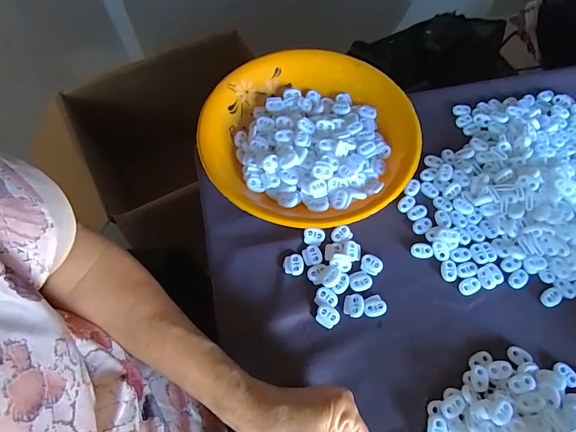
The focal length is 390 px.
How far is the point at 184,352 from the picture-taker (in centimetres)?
29.8

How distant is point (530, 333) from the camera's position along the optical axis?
36.4 cm

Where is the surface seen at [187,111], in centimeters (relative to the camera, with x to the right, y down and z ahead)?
(-26.6, -27.9, 104.9)

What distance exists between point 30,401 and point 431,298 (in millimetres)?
331

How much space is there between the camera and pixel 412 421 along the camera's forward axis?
33.2 cm

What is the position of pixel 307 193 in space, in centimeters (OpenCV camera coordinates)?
(2.1, -2.4, 40.7)

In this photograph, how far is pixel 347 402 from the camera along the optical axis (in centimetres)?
28.8

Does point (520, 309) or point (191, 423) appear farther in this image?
point (520, 309)

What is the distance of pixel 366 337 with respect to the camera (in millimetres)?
365

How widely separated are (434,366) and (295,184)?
22.3 centimetres

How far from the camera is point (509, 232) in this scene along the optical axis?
1.320ft

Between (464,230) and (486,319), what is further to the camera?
(464,230)

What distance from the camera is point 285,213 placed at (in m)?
0.40

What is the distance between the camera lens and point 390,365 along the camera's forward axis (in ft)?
1.16

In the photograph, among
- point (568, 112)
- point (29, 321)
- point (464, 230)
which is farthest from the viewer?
point (568, 112)

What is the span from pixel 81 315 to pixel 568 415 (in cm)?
40.6

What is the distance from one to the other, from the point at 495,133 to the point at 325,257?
268 millimetres

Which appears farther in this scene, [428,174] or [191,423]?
[428,174]

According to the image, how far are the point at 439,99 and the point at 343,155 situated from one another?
18.1 centimetres

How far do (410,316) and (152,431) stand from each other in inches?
9.58

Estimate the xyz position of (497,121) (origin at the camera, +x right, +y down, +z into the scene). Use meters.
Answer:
(0.264, -0.119, 0.475)

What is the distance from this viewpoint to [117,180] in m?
1.21

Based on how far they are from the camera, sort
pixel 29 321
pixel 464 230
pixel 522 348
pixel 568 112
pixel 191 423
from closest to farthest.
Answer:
pixel 29 321, pixel 191 423, pixel 522 348, pixel 464 230, pixel 568 112
